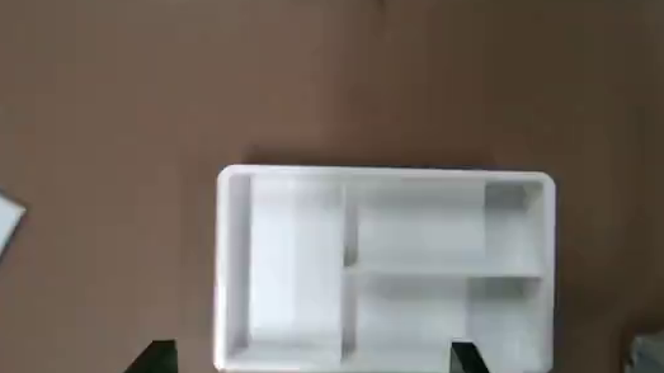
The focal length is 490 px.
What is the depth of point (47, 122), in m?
0.379
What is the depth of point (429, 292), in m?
0.376
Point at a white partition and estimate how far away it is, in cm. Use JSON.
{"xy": [386, 269], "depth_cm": 37.5}
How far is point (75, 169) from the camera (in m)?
0.378
